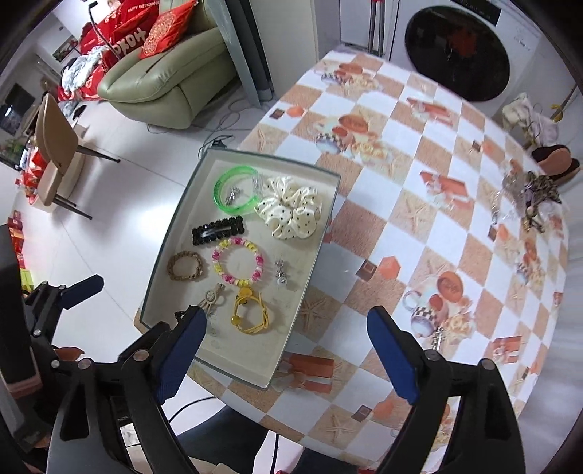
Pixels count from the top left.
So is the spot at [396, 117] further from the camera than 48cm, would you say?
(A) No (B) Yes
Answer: (A)
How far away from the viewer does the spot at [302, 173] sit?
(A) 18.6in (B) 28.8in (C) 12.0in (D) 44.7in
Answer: (C)
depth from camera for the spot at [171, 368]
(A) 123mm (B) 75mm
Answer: (B)
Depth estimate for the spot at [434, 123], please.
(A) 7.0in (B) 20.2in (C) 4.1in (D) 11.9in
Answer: (D)
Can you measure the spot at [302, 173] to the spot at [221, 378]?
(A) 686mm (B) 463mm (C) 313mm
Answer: (C)
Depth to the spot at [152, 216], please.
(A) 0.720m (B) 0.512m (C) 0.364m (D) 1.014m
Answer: (D)
